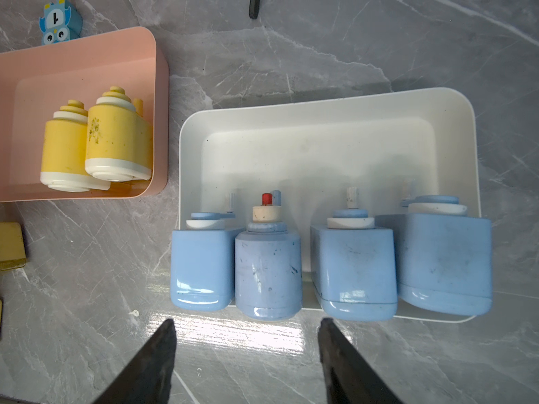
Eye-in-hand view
> Give an estimate of the overall length of the yellow bottle-shaped plastic pencil sharpener at (x=119, y=141).
About 9cm
> I need to know which is nearer the camera, the owl toy or the yellow bottle-shaped plastic pencil sharpener at (x=119, y=141).
The yellow bottle-shaped plastic pencil sharpener
> Could you estimate how far the pink box is from the camera?
About 34cm
